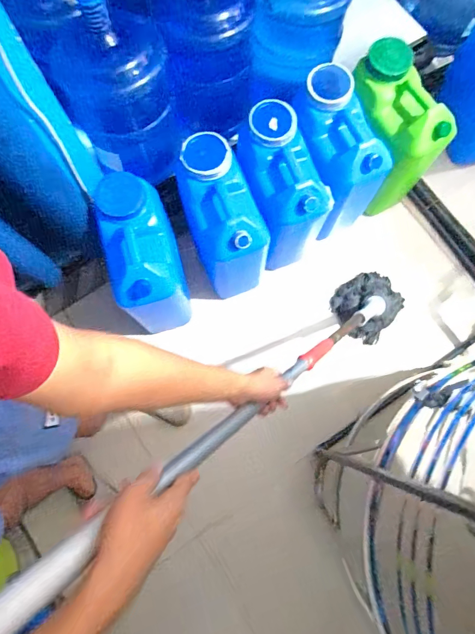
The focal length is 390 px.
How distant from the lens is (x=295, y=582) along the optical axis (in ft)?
3.800

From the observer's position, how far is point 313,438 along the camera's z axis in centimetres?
119.7

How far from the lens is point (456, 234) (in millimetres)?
1279

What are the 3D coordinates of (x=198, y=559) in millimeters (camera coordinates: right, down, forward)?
(-126, 781, 1265)

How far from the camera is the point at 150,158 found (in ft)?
3.342

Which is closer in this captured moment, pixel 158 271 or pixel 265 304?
pixel 158 271

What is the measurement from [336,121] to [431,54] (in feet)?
2.117

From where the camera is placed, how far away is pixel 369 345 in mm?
1237

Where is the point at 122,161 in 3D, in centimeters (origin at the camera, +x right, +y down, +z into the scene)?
(-30.2, -40.8, 103.0)

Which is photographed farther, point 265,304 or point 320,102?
point 265,304

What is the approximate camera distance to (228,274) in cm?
106.8

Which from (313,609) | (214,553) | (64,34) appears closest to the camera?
(64,34)

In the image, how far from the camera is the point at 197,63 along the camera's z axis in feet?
3.019

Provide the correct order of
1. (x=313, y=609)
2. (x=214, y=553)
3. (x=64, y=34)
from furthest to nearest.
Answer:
(x=214, y=553) > (x=313, y=609) > (x=64, y=34)

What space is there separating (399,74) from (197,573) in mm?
1551

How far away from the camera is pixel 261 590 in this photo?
3.934 feet

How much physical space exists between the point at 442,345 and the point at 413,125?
65.7 centimetres

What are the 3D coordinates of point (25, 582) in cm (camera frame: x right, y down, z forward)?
(-15.6, 19.5, 28.9)

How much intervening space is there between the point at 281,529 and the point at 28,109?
125.5cm

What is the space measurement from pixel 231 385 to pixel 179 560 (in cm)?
104.4

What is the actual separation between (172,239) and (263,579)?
1051mm

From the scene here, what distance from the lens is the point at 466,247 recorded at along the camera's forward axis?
1.266m

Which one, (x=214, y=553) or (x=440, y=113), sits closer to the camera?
(x=440, y=113)
